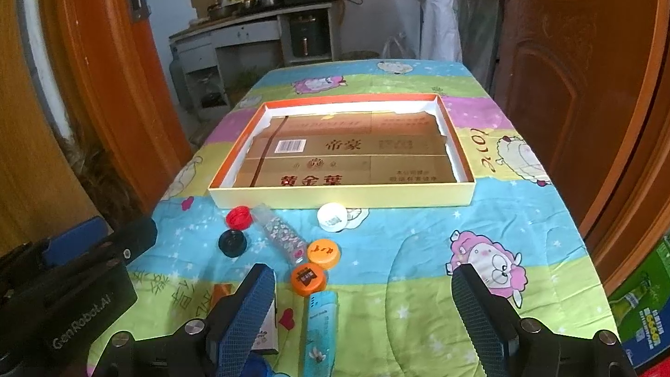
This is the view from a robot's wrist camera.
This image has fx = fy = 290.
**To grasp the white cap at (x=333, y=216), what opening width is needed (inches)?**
Approximately 1.2 in.

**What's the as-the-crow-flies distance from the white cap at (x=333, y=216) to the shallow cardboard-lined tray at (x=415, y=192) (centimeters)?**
Approximately 8.8 cm.

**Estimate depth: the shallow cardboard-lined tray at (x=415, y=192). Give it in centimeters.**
Approximately 28.8 cm.

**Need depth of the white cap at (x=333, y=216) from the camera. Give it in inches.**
Approximately 11.6 in.

